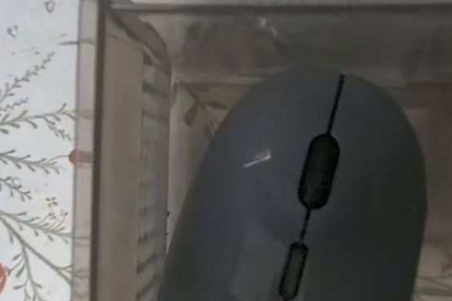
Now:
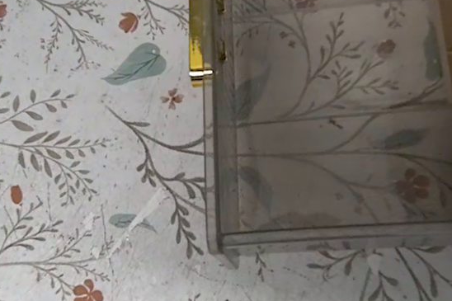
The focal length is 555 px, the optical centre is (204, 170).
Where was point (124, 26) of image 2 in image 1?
out of view
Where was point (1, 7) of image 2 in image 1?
out of view
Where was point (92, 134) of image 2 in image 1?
out of view
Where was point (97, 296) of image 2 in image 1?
out of view
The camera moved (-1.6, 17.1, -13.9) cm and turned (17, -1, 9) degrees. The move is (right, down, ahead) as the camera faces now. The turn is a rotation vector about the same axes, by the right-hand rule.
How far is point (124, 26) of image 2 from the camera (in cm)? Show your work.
In image 1: out of view, so can't triangulate
Depth ~ 30.3 cm
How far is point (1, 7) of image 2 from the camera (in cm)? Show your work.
In image 1: out of view, so can't triangulate
Depth ~ 31.5 cm
